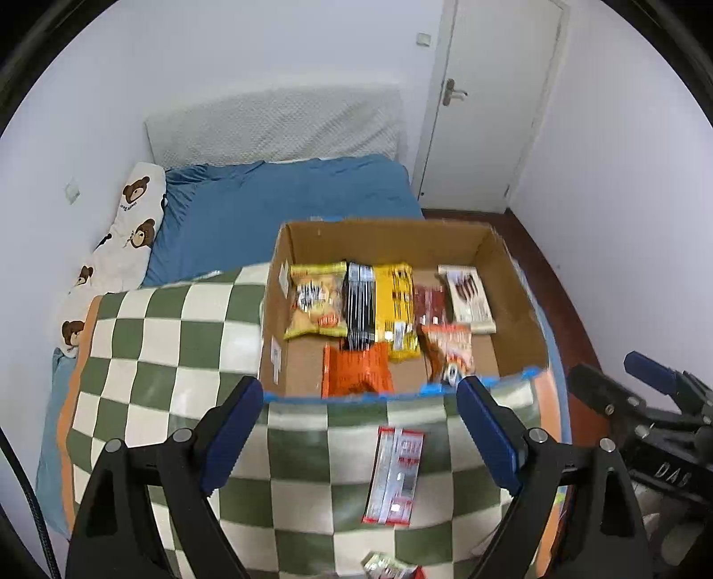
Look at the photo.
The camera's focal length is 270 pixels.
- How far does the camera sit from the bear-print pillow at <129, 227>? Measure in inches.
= 35.3
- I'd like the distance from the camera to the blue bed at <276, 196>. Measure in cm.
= 118.6
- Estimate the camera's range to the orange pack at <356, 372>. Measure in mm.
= 327
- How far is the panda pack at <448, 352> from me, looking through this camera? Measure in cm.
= 35.7
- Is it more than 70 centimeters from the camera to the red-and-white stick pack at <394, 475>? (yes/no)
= no
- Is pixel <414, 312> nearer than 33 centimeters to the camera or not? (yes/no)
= no
